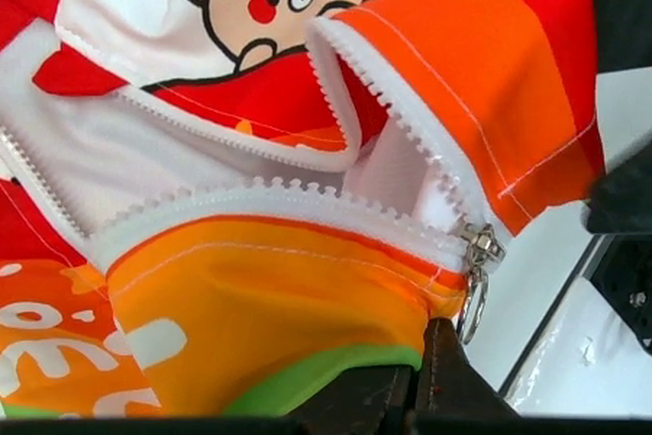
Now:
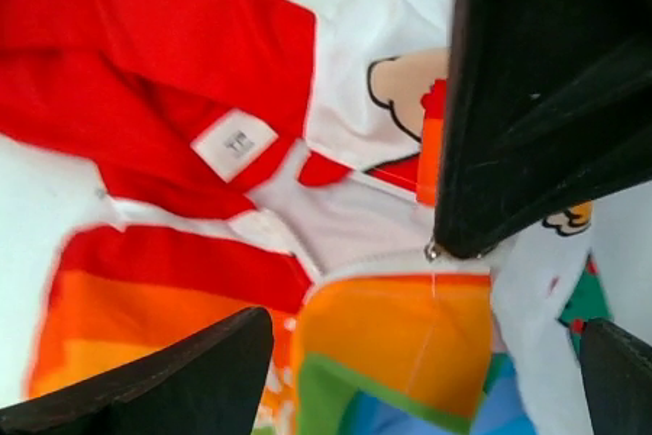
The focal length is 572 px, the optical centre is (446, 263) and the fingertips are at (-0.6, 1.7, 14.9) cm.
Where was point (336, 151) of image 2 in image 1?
[102, 51]
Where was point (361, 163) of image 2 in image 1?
[139, 75]
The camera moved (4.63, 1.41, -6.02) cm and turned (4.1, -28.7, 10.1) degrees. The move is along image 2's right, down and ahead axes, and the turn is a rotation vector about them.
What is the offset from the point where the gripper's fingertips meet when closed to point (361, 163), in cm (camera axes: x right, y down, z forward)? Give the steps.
In image 1: (139, 75)
Lens distortion: small
Without the rotation = (139, 75) rotated by (-4.1, 28.7, -10.1) degrees = (432, 166)
Parallax in x = 432 - 361 = 71 px
Pixels from centre = 432 - 446 = -14 px
Depth = (focal length · move right - pixels from centre · move ahead) / parallax = (572 · 4.63 - (-14) · (-6.02)) / 71 = (2648.36 - 84.28) / 71 = 2564.08 / 71 = 36.1 cm
Right of the camera = (x - centre x) · depth / focal length = (361 - 446) · 36.1 / 572 = -5.4 cm
Down from the camera = (y - centre y) · depth / focal length = (163 - 263) · 36.1 / 572 = -6.3 cm
Offset = (right, down, depth) - fingertips = (-5.4, -6.3, 36.1) - (-0.6, 1.7, 14.9) = (-4.8, -8.0, 21.2) cm
Between the fingers? no
